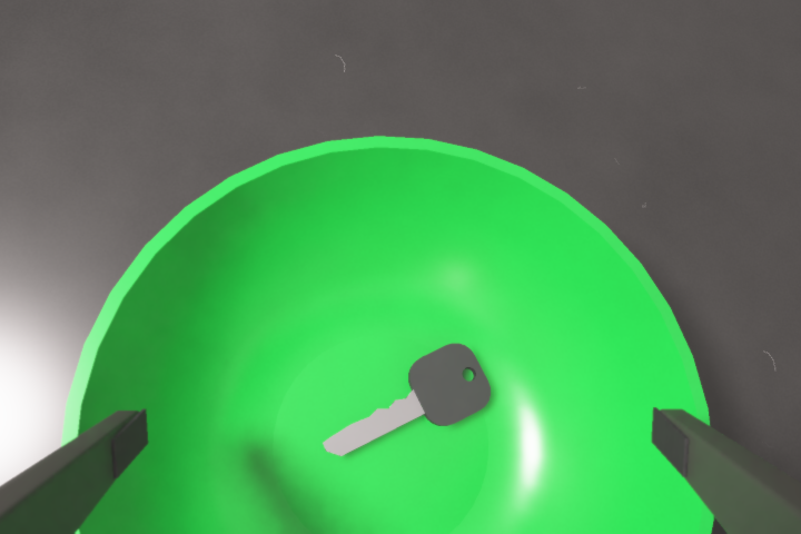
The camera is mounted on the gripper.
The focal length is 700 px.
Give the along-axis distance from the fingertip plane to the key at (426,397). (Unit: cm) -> about 4.5 cm
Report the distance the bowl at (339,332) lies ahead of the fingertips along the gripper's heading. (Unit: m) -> about 0.052 m
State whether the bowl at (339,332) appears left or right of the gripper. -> left
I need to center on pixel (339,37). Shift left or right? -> left
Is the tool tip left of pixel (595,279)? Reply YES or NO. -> YES
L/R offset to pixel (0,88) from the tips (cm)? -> left 12.0 cm
